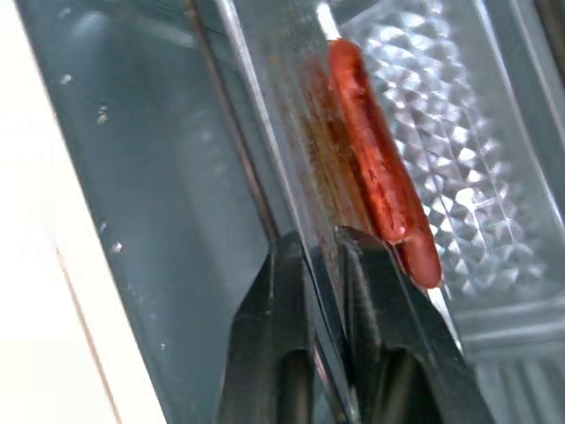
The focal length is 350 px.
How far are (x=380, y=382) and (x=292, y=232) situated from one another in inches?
1.51

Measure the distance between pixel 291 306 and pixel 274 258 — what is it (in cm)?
1.8

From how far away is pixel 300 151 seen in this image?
10.6cm

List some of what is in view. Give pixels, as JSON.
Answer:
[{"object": "silver foil-lined sausage tray", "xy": [423, 177]}]

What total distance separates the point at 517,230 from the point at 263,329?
0.226 meters

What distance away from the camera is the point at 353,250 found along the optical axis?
73mm

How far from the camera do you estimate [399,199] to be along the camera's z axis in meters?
0.140

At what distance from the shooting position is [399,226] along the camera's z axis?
0.140 m

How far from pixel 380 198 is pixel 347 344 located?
7.8 cm

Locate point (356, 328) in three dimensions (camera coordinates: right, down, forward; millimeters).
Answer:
(15, 23, 68)

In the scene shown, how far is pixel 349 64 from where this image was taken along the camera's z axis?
147 millimetres

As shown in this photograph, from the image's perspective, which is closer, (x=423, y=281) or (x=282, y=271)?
(x=282, y=271)

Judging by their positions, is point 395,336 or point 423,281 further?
point 423,281

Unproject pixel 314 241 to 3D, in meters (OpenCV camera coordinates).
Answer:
(0.009, 0.007, 0.087)

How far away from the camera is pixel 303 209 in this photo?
0.309 feet

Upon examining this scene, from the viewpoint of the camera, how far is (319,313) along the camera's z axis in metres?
0.076

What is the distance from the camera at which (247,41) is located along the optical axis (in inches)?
3.83
